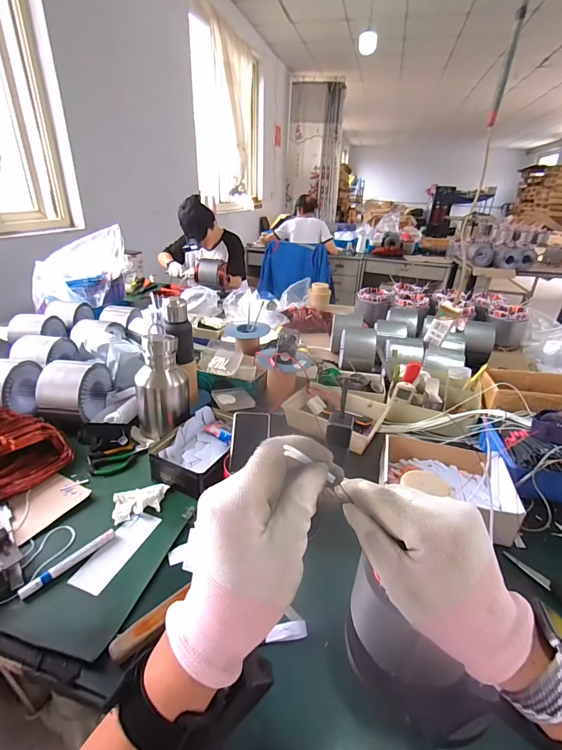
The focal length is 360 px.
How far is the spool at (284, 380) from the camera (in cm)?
101.5
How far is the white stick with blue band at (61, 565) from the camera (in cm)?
56.9
